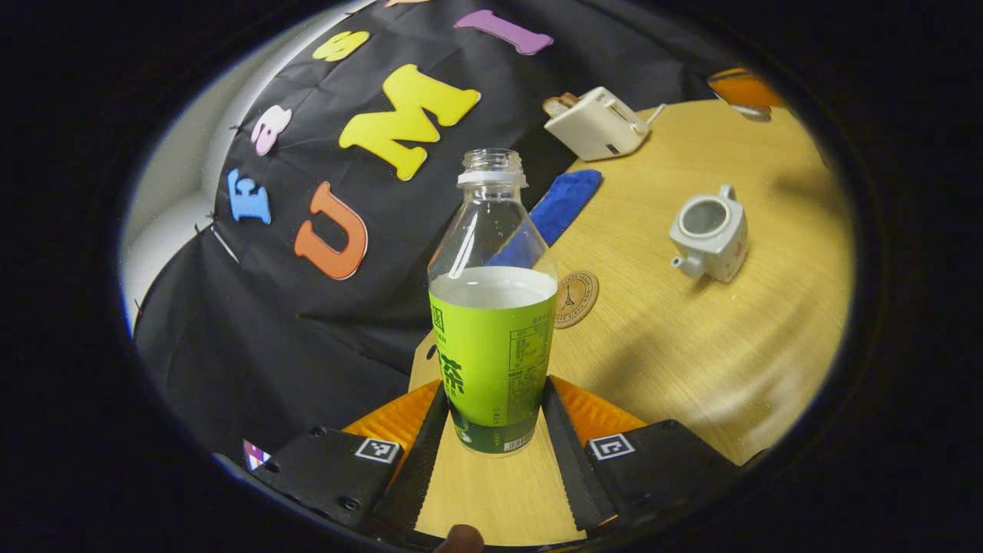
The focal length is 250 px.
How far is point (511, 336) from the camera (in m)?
0.092
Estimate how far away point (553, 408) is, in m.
0.105
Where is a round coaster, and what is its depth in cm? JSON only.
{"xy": [578, 290], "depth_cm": 31.5}
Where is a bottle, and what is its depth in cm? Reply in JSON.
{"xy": [493, 266], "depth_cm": 9.1}
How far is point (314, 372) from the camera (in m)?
0.632
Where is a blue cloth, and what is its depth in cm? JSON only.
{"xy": [571, 190], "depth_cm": 48.0}
